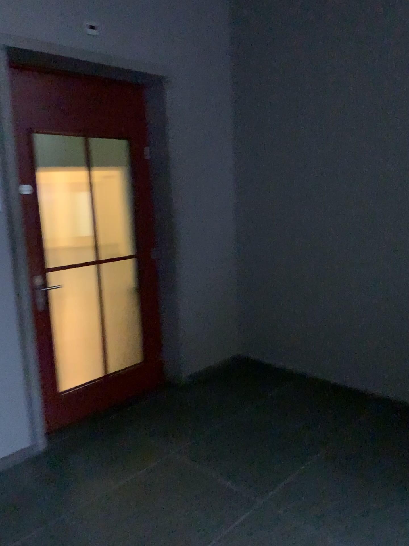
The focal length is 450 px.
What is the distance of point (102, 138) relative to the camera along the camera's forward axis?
3189mm

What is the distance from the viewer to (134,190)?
11.4 ft

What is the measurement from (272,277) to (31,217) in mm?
1942

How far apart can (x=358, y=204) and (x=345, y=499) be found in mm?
1864

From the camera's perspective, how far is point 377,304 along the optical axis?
315cm

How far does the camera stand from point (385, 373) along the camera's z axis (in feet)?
10.4

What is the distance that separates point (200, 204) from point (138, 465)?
204cm

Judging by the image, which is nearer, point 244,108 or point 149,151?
point 149,151

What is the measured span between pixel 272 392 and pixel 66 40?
111 inches

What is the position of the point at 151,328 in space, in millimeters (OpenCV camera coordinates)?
(-420, 492, 3631)

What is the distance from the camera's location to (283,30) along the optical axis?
3.38 m

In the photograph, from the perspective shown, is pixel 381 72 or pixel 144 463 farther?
pixel 381 72

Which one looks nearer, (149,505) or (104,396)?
(149,505)

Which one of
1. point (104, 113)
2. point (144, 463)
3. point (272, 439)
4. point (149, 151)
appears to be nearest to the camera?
point (144, 463)

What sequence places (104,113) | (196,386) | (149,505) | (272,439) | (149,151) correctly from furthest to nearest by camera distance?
(196,386)
(149,151)
(104,113)
(272,439)
(149,505)

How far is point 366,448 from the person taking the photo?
2729 millimetres

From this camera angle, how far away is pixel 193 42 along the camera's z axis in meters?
3.54

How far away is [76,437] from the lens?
2.96 metres

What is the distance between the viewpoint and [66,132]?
9.77ft

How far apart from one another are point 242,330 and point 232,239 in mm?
839

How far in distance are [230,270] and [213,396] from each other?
3.72 ft

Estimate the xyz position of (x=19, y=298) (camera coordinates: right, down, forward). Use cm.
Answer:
(-109, 19, 268)

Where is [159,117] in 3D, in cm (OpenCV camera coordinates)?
(-33, -112, 340)
